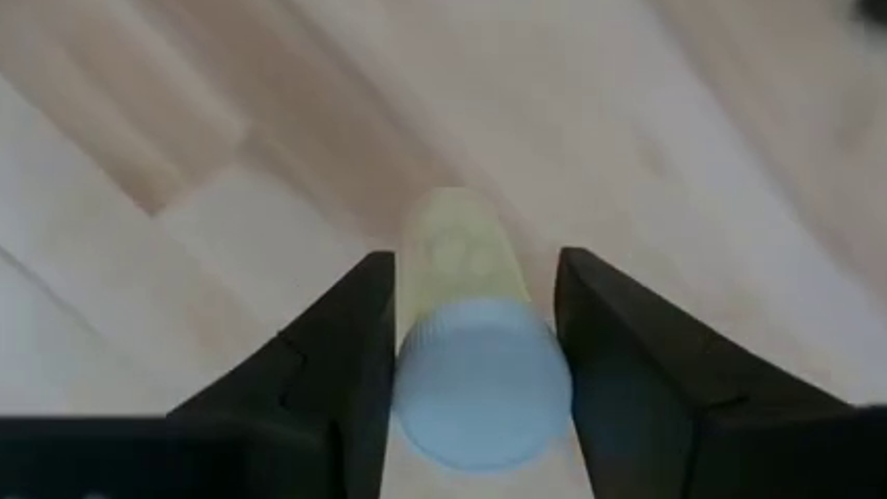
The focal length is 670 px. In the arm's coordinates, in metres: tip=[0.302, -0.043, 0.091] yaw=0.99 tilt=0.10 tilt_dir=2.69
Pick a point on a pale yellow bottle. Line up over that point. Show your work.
Pale yellow bottle: at (458, 333)
Going straight down, the gripper lands at: (472, 280)
Error right in the image: about -0.003 m
Error up in the image: about 0.001 m
Image right, in the arm's axes = (cos(yaw), sin(yaw)) = (cos(0.99), sin(0.99)) = (0.549, 0.836)
Image up, in the arm's axes = (-sin(yaw), cos(yaw)) = (-0.836, 0.549)
Move = error right * image right + error up * image up = -0.003 * (0.549, 0.836) + 0.001 * (-0.836, 0.549) = (-0.002, -0.002) m
Goal = tip + move = (0.302, -0.043) + (-0.002, -0.002) = (0.300, -0.045) m
Distance to move = sqrt((-0.002)^2 + (-0.002)^2) = 0.003 m
Lined up to begin with (within 0.02 m)? 0.003 < 0.02, so yes
